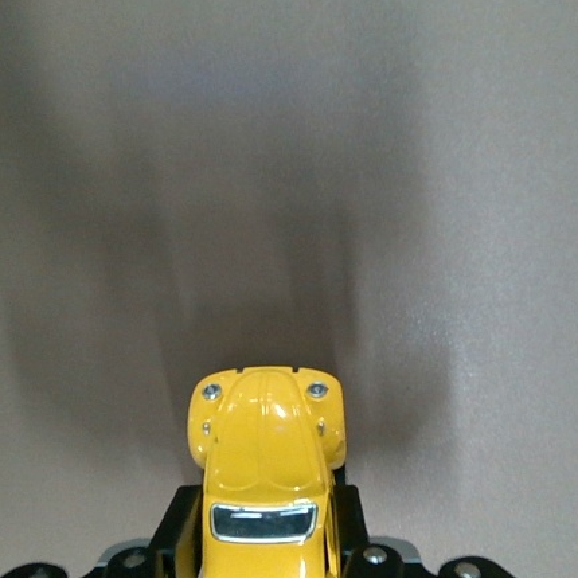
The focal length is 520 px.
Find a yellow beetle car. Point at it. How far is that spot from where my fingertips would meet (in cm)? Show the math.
Where the fingertips would meet: at (268, 510), depth ≈ 16.4 cm
Yellow beetle car: at (265, 433), depth ≈ 13.9 cm
Forward = object depth - fingertip depth = 13.9 - 16.4 = -2.5 cm
Right of the fingertips ≈ 0.1 cm
Down from the fingertips ≈ -3.0 cm
Straight-line distance = √(forward² + right² + down²) = √((-2.5)² + 0.1² + (-3.0)²) = 3.9 cm
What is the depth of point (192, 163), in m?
0.156
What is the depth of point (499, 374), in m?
0.162
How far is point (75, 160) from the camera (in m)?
0.159
